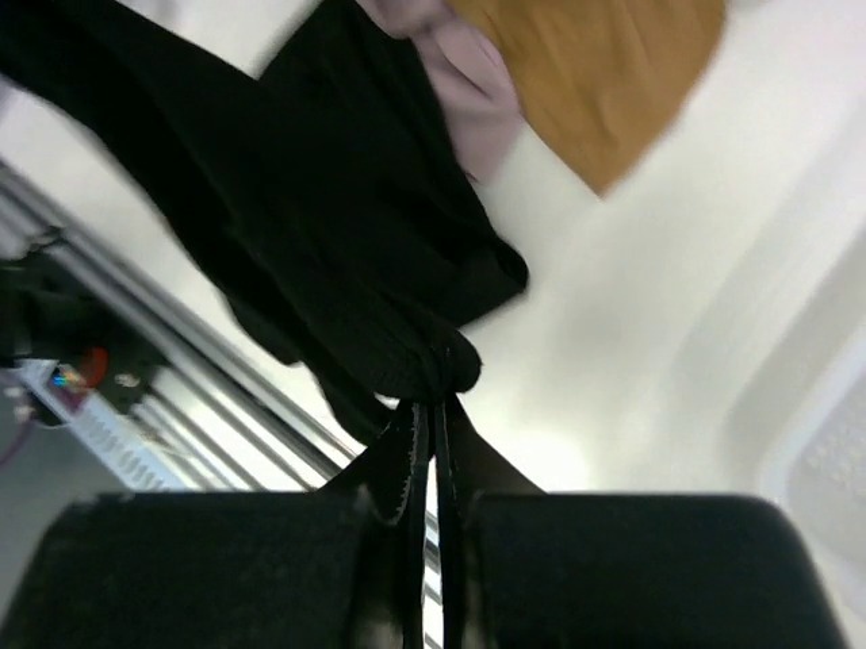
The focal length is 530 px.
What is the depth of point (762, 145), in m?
0.361
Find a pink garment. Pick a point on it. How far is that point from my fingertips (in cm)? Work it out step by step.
Where the fingertips would meet: at (432, 399), depth ≈ 14.9 cm
Pink garment: at (467, 70), depth ≈ 40.2 cm
Forward = object depth - fingertip depth = 40.2 - 14.9 = 25.3 cm
Right of the fingertips ≈ 2.4 cm
Down from the fingertips ≈ -21.7 cm
Straight-line distance = sqrt(forward^2 + right^2 + down^2) = sqrt(25.3^2 + 2.4^2 + (-21.7)^2) = 33.4 cm
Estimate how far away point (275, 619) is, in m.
0.030
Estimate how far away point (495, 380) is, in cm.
39.8
